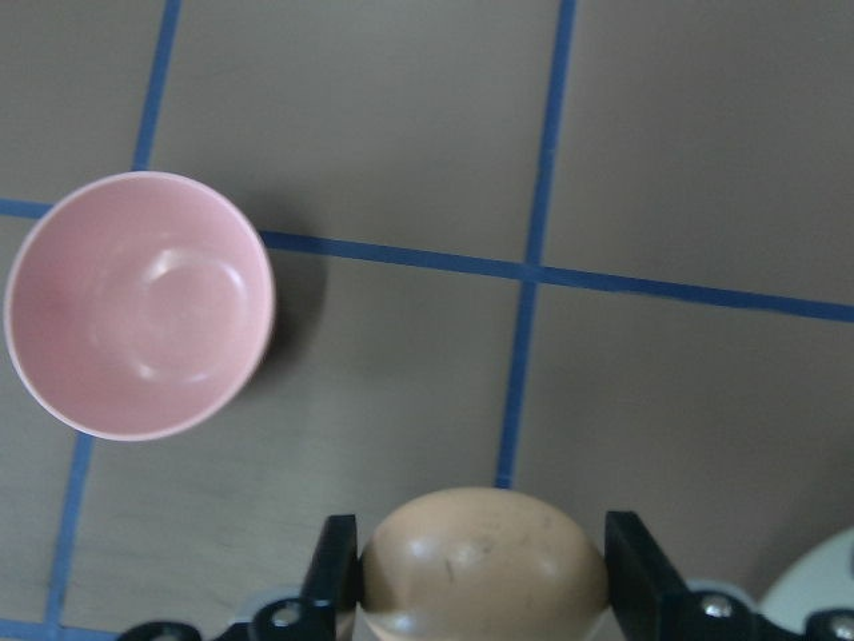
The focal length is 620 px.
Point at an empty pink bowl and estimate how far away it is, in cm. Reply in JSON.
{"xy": [140, 306], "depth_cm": 37.0}
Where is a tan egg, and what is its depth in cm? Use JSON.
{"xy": [481, 560], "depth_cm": 13.9}
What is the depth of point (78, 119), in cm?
38.6
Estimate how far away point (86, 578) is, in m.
0.359
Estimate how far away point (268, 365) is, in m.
0.371
